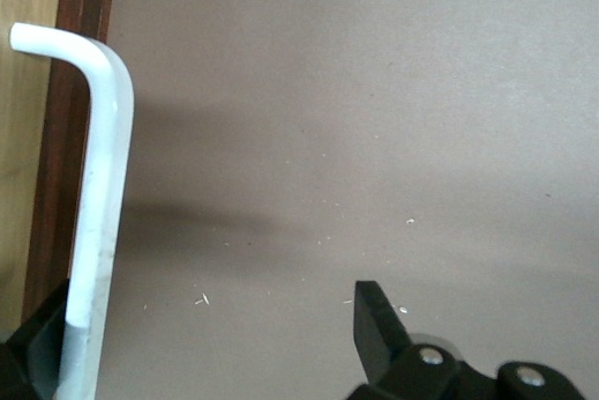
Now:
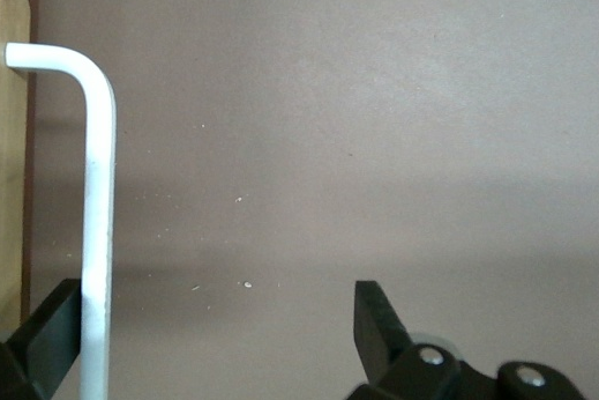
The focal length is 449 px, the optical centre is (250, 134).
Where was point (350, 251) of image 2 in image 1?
[525, 300]
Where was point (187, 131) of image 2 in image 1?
[369, 140]
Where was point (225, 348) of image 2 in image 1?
hidden
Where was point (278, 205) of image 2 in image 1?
[454, 235]
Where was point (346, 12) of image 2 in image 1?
[580, 32]
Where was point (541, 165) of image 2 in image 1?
out of view
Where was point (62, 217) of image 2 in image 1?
[228, 206]
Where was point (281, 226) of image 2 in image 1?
[452, 257]
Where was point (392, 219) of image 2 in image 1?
[585, 276]
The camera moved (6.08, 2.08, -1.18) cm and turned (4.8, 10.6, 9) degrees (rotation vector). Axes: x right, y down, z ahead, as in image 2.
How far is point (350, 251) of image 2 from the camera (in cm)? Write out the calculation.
Same point in image 1: (525, 300)
Lens distortion: small
Without the rotation = (525, 300) rotated by (-4.8, -10.6, -9) degrees = (451, 290)
Disparity in x = 451 - 350 = 101 px
Pixels from centre = 451 - 250 = 201 px
Depth = (focal length · move right - pixels from centre · move ahead) / disparity = (449 · 6.08 - 201 · (-1.18)) / 101 = (2729.92 - (-237.18)) / 101 = 2967.1 / 101 = 29.4 cm
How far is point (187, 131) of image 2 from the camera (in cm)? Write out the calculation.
Same point in image 1: (369, 140)
Lens distortion: small
Without the rotation = (369, 140) rotated by (-4.8, -10.6, -9) degrees = (286, 165)
Disparity in x = 286 - 187 = 99 px
Pixels from centre = 286 - 250 = 36 px
Depth = (focal length · move right - pixels from centre · move ahead) / disparity = (449 · 6.08 - 36 · (-1.18)) / 99 = (2729.92 - (-42.48)) / 99 = 2772.4 / 99 = 28.0 cm
